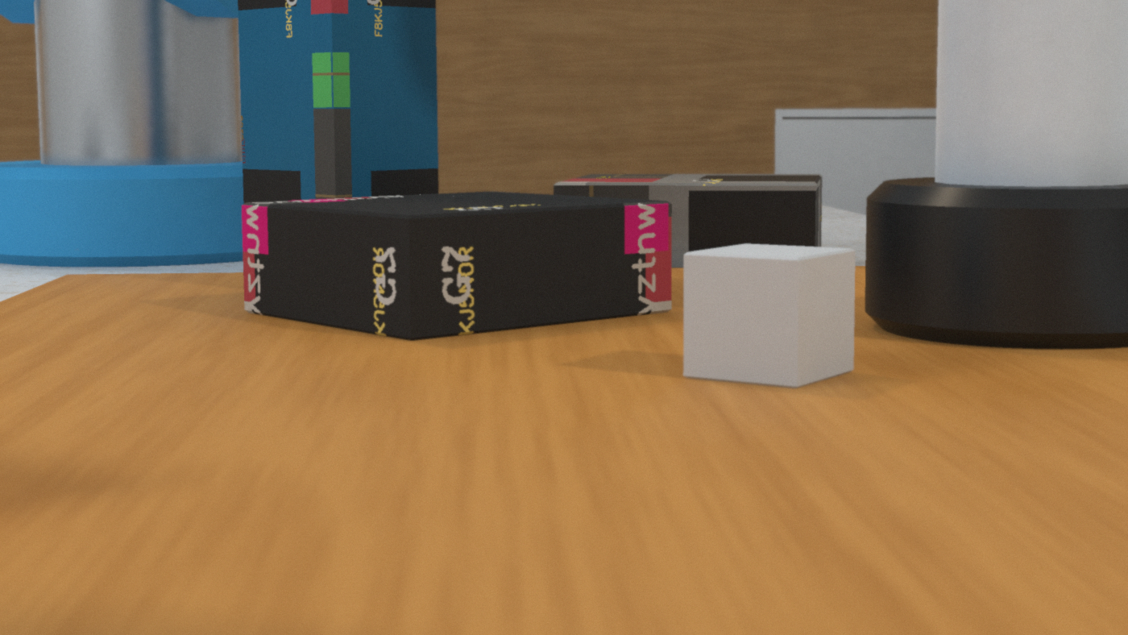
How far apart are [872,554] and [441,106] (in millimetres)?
2696

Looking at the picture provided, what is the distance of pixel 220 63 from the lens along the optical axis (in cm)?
64.6

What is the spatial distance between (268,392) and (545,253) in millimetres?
110

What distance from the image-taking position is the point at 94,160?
630mm

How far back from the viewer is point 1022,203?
0.372 m

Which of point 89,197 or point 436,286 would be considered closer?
point 436,286

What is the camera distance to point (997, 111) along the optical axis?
1.272 ft

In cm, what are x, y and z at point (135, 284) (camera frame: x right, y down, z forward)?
(-13.1, -1.0, 52.8)

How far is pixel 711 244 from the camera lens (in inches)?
22.99

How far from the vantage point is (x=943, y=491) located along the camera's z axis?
0.788 feet

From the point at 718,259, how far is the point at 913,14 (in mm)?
2894

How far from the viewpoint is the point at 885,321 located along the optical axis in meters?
0.399

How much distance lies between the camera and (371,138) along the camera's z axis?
1.602 ft

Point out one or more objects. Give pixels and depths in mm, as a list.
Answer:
- box (456, 261): 402 mm

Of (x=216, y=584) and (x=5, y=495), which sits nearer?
(x=216, y=584)

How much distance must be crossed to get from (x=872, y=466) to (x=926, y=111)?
121.0 cm

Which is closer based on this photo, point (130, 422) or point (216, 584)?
point (216, 584)

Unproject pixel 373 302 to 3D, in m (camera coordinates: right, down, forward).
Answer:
(-0.045, -0.004, 0.407)
